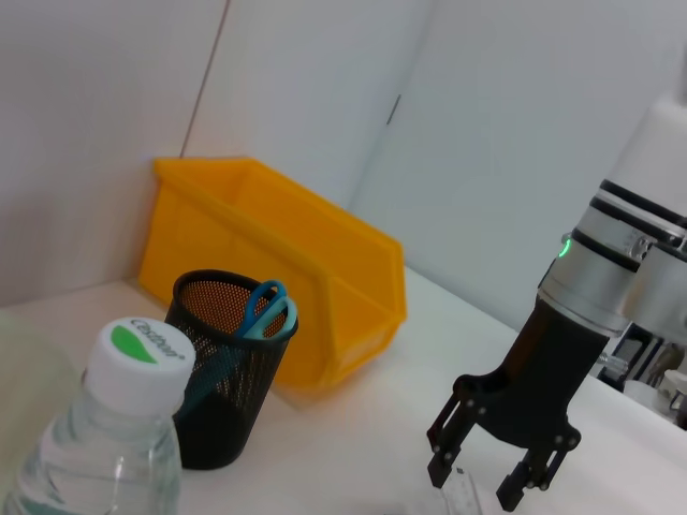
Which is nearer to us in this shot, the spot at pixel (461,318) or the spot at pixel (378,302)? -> the spot at pixel (378,302)
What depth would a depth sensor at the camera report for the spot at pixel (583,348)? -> ~0.37 m
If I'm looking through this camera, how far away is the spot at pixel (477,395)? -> ~0.39 m
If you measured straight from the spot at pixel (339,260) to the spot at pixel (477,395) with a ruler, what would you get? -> ~0.26 m
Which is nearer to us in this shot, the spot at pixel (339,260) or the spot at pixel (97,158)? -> the spot at pixel (97,158)
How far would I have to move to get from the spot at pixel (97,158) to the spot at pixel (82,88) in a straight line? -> ~0.06 m
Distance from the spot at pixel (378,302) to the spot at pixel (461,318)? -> ~0.25 m
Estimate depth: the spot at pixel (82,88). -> ~0.45 m
